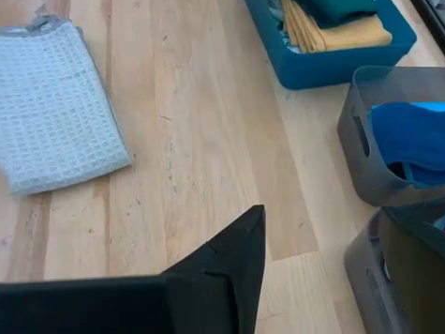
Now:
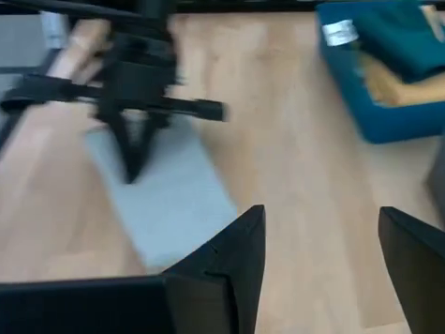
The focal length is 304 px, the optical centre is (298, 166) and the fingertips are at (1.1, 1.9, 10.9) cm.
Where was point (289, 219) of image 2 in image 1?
[202, 165]
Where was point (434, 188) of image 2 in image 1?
[343, 133]
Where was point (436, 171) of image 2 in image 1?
[343, 117]
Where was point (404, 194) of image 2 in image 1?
[316, 139]
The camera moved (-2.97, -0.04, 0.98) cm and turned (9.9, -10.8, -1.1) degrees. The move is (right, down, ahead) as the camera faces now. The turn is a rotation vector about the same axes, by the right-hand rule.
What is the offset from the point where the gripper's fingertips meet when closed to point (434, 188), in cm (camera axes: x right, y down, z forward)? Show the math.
Match in image 1: (343, 133)
Lens distortion: small
Without the rotation = (343, 133) rotated by (-9.9, 10.8, 1.1) degrees = (404, 187)
Shift in x = 404 − 434 = -30 px
Pixels from centre = 404 − 298 = 106 px
Depth = (focal length × move right − pixels from centre × move ahead) ÷ shift = (304 × (-2.97) − 106 × 0.98) ÷ (-30) = (-902.88 − 103.88) ÷ (-30) = -1006.76 ÷ (-30) = 33.6 cm
Right of the camera = (x − centre x) × depth ÷ focal length = (434 − 298) × 33.6 ÷ 304 = 15.0 cm
Down from the camera = (y − centre y) × depth ÷ focal length = (188 − 166) × 33.6 ÷ 304 = 2.4 cm
From the fingertips = (right, down, depth) − fingertips = (15.0, 2.4, 33.6) − (1.1, 1.9, 10.9) = (13.9, 0.5, 22.7) cm
Between the fingers? no
